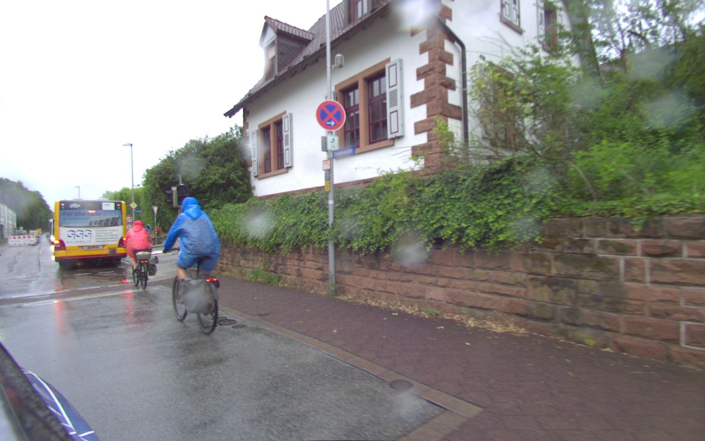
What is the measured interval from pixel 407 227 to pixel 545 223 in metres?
1.94

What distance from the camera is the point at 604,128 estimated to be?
5803mm

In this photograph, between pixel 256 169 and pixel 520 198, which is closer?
pixel 520 198

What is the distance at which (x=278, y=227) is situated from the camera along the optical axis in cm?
910

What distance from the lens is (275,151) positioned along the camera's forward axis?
13.6m

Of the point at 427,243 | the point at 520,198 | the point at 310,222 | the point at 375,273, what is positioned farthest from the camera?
the point at 310,222

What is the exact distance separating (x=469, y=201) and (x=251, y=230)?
260 inches

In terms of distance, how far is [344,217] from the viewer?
7.26 meters

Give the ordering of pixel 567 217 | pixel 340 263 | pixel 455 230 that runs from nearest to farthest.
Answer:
pixel 567 217, pixel 455 230, pixel 340 263

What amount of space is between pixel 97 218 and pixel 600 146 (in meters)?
16.9

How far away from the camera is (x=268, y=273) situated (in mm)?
9337

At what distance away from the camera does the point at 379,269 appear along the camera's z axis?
6442 mm

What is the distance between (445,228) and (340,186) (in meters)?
5.51

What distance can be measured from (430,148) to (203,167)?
9795 mm

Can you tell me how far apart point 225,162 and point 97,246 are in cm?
614

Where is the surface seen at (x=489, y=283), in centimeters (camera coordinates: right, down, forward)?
(190, 83, 488)

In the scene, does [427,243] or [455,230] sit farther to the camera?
[427,243]

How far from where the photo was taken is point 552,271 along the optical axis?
4.30 meters

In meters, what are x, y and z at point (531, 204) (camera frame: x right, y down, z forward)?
(2.30, -0.18, 4.58)

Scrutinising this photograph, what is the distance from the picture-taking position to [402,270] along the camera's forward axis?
19.7 feet

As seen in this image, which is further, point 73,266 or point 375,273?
point 73,266

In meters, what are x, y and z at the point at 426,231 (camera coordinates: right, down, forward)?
(1.20, 0.18, 5.53)

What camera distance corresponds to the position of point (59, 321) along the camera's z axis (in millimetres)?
14003
